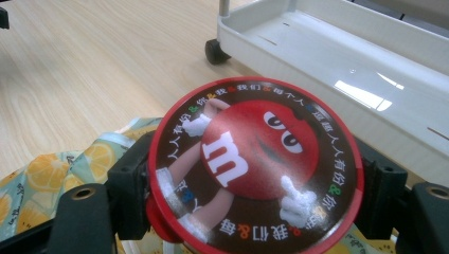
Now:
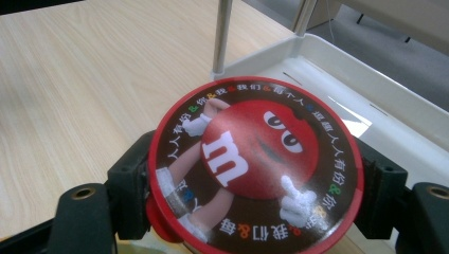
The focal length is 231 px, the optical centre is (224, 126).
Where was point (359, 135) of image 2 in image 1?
[360, 67]
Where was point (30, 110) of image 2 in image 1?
[52, 70]
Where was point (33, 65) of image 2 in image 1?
[49, 36]
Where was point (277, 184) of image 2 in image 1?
moved
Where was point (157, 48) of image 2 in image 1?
[162, 17]
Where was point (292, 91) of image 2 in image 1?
on the gripper
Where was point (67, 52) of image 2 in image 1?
[79, 25]
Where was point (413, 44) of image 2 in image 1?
hidden
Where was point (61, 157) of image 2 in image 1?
[87, 103]
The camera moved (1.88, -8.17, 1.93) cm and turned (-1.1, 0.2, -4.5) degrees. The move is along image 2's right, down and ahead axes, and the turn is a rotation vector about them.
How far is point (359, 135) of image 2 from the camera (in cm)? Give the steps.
Match in image 1: (360, 67)
Lens distortion: small
Without the rotation = (360, 67) rotated by (1.1, -0.2, 4.5) degrees = (364, 73)
Disparity in y = 73 − 135 = -62 px
Pixels from centre = 73 − 126 = -53 px
Depth = (focal length × move down − pixels from centre × move ahead) ÷ disparity = (231 × (-8.17) − (-53) × 1.93) ÷ (-62) = (-1887.27 − (-102.29)) ÷ (-62) = -1784.98 ÷ (-62) = 28.8 cm
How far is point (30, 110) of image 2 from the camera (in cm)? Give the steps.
Match in image 1: (52, 70)
Lens distortion: small
Without the rotation = (52, 70) rotated by (1.1, -0.2, 4.5) degrees = (55, 52)
Disparity in y = 52 − 110 = -58 px
Pixels from centre = 52 − 126 = -74 px
Depth = (focal length × move down − pixels from centre × move ahead) ÷ disparity = (231 × (-8.17) − (-74) × 1.93) ÷ (-58) = (-1887.27 − (-142.82)) ÷ (-58) = -1744.45 ÷ (-58) = 30.1 cm
